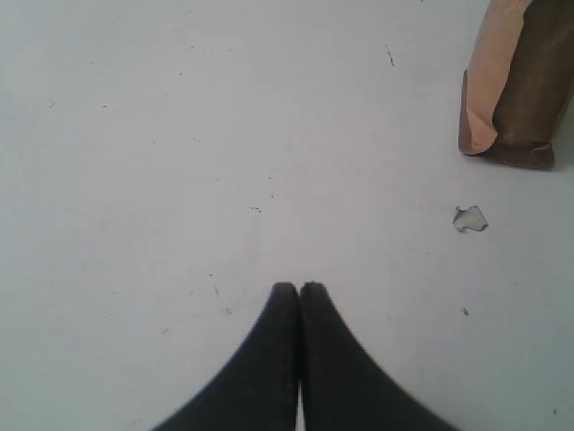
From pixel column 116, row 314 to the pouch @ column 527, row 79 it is 27.7 centimeters.
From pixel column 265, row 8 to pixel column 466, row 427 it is 48.1 centimeters.
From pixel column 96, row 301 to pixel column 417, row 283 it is 18.2 centimeters.
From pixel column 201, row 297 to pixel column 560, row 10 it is 25.2 centimeters.
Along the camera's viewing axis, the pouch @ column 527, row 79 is 28.1 centimeters out.
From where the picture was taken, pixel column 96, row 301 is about 27.4 centimeters away.
